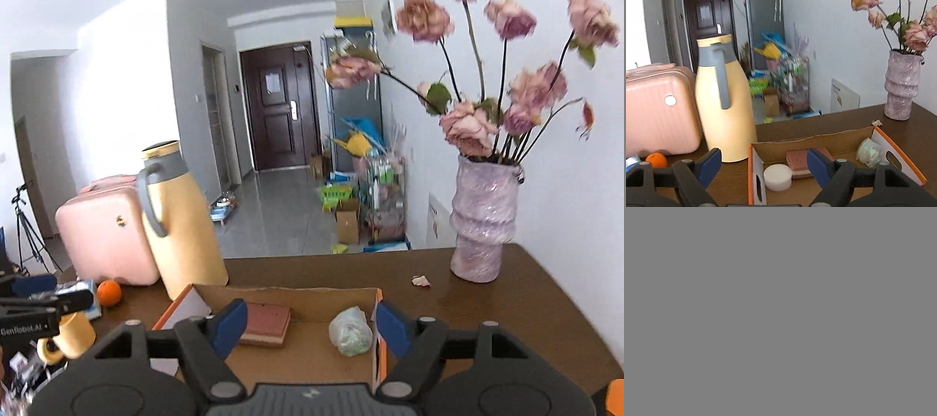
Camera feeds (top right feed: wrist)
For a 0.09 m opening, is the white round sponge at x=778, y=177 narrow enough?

Yes

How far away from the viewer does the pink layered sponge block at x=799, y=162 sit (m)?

0.418 m

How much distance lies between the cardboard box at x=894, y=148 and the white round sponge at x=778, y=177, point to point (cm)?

27.2 cm

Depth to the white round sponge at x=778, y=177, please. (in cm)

37.8 cm

